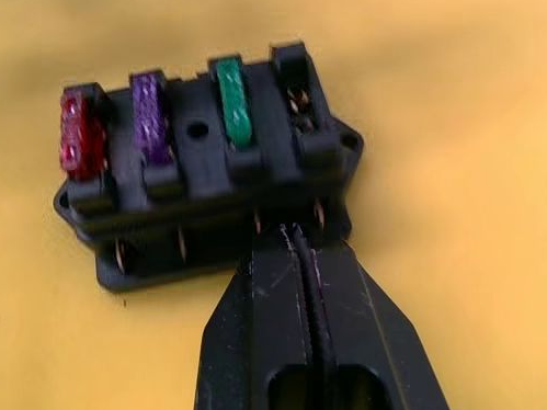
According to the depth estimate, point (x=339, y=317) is 6.6 centimeters from the camera.
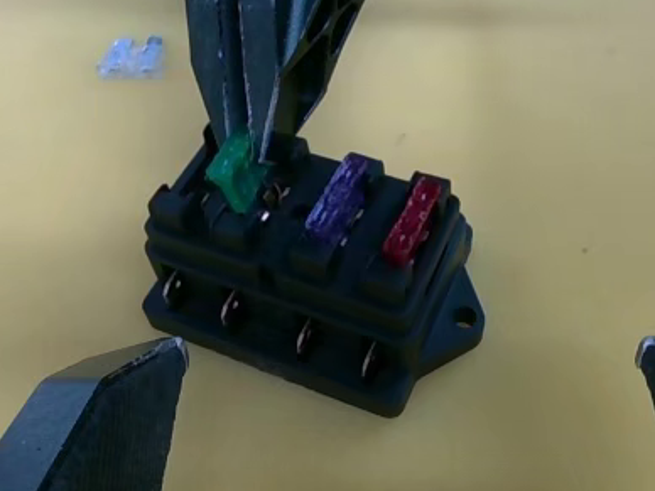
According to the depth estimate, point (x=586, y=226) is 16.9 centimeters from the camera.
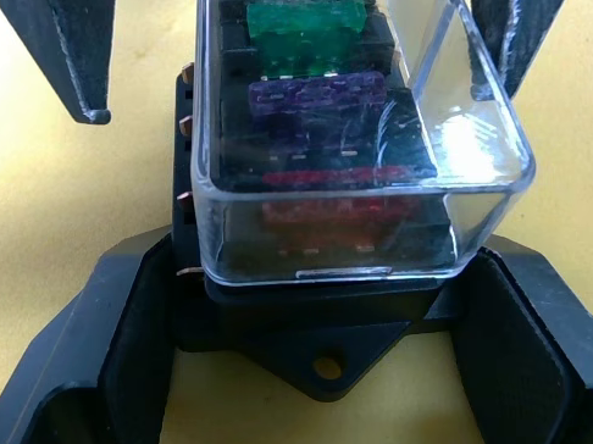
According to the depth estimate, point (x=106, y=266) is 7.0 centimeters from the camera.
